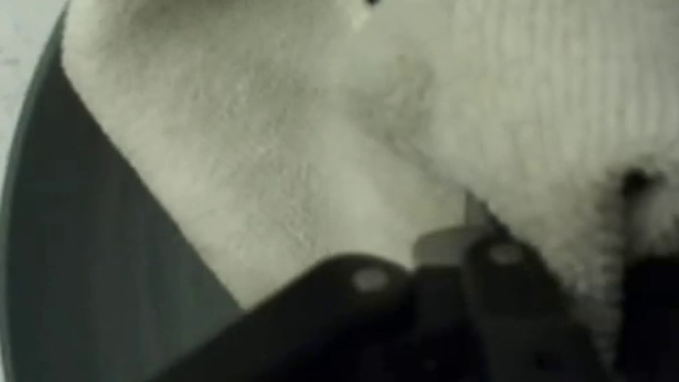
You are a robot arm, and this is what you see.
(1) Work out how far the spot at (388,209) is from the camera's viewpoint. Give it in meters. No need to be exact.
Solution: 0.18
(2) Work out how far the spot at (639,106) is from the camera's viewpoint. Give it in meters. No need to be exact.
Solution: 0.13
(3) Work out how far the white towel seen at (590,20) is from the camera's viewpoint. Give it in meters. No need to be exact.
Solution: 0.14
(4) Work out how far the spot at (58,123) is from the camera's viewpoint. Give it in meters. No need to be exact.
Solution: 0.21
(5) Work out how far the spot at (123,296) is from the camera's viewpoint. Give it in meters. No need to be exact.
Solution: 0.23
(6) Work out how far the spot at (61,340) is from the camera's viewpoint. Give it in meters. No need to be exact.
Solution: 0.22
